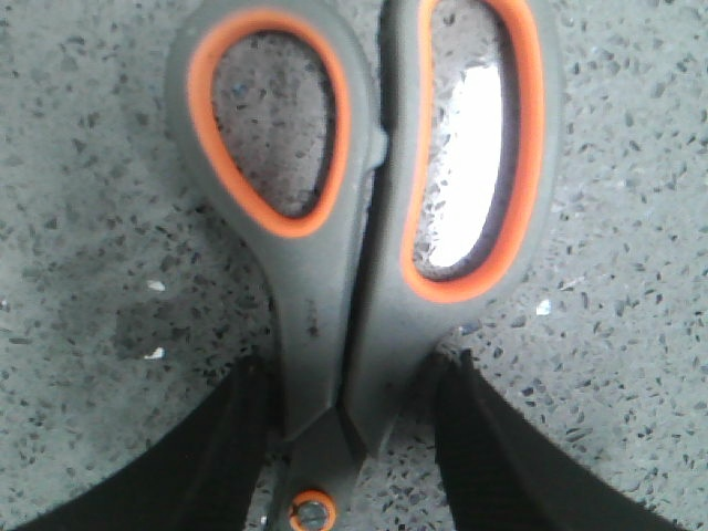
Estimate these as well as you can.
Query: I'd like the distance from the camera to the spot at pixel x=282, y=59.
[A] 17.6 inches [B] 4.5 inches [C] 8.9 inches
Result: [B] 4.5 inches
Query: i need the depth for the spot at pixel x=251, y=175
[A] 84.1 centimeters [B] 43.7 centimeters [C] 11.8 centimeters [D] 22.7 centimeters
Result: [C] 11.8 centimeters
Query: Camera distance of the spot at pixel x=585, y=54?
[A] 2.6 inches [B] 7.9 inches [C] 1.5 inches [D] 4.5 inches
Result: [D] 4.5 inches
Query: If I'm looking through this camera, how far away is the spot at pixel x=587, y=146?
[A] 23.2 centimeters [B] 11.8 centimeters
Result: [B] 11.8 centimeters
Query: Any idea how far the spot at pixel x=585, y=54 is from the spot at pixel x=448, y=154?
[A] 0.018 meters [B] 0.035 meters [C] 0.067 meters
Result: [B] 0.035 meters
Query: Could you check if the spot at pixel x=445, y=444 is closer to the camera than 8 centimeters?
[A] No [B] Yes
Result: [A] No
